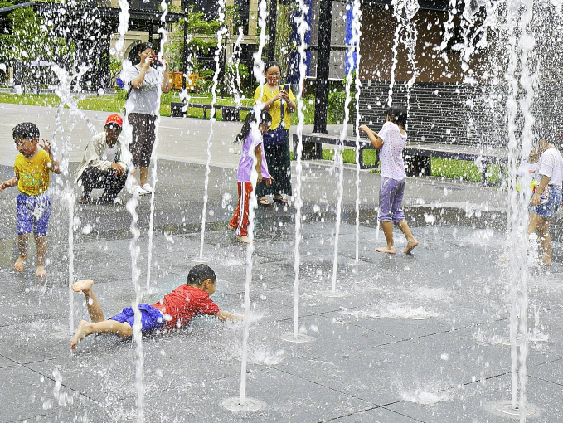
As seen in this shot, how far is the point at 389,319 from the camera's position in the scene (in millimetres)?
5800

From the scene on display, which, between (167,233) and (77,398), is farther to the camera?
(167,233)

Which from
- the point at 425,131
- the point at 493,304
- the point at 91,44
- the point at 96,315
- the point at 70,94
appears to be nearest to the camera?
the point at 96,315

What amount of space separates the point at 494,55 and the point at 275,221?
15.6 m

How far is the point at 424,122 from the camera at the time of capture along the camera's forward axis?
68.4 ft

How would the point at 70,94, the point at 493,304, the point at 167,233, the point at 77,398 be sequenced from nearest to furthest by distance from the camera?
the point at 77,398 → the point at 493,304 → the point at 167,233 → the point at 70,94

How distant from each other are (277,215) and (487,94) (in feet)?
43.1

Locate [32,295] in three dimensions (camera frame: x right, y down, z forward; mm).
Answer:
(-1670, 564, 5992)

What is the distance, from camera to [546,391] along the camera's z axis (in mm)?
4594

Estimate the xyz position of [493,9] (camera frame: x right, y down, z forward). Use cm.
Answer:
(560, -534, 2360)

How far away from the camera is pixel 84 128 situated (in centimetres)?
2287

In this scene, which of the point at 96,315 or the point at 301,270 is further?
the point at 301,270

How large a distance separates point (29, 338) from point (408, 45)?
18.9m

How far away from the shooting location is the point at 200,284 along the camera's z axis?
5.48m

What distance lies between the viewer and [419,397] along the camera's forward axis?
173 inches

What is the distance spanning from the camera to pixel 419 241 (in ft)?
28.6

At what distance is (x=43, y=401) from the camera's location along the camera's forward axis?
4.10 meters

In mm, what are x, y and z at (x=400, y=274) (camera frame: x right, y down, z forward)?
(940, 500, 7210)

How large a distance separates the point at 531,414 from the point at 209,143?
40.9 ft

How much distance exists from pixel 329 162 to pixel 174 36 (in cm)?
2727

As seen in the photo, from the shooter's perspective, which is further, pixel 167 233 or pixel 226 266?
pixel 167 233

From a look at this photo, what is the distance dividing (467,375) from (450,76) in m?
19.4

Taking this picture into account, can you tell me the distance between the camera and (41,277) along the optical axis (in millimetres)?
6375
